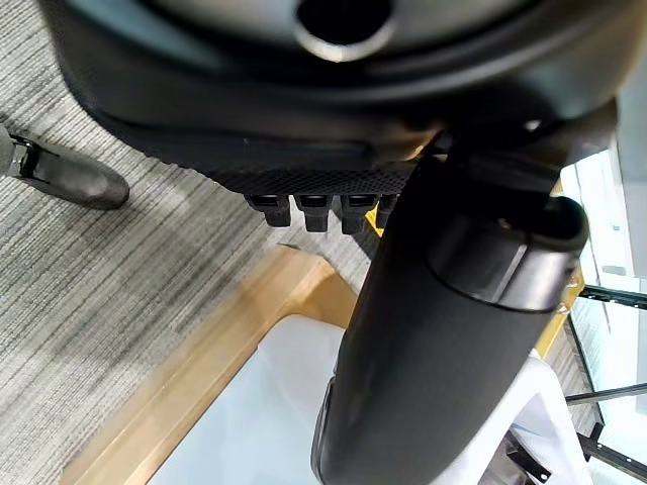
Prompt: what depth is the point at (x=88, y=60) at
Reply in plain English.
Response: Seen from the camera, the point at (x=88, y=60) lies at a depth of 1.8 inches.

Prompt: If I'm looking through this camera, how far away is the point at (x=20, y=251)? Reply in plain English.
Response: The picture puts the point at (x=20, y=251) at a depth of 16.2 inches.

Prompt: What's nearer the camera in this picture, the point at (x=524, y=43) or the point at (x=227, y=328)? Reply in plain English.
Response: Between the point at (x=524, y=43) and the point at (x=227, y=328), the lens is nearest to the point at (x=524, y=43).

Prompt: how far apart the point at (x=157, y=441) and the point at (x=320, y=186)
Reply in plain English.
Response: The direct distance between the point at (x=157, y=441) and the point at (x=320, y=186) works out to 18.2 inches.

